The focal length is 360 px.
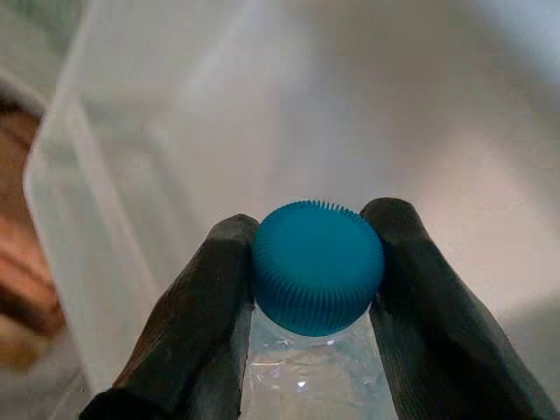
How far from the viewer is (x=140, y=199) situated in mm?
265

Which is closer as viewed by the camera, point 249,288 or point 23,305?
point 249,288

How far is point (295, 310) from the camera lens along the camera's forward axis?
2.88 inches

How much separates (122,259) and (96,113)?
11.0 cm

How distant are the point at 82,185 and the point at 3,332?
0.318 meters

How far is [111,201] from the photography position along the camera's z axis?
233 millimetres

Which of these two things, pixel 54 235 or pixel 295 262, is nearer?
pixel 295 262

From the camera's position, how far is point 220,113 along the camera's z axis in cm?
26.0

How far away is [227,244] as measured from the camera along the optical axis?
7.7cm

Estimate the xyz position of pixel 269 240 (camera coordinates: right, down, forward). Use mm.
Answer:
(-2, 7, 78)

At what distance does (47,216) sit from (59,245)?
0.093 feet

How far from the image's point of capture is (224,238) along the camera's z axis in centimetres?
8.0

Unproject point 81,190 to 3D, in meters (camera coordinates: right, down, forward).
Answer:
(-0.140, -0.012, 0.249)

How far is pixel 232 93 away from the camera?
25.1cm

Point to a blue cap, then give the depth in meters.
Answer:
(317, 267), 0.074 meters

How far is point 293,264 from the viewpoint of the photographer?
2.93 inches

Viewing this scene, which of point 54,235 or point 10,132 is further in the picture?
point 10,132
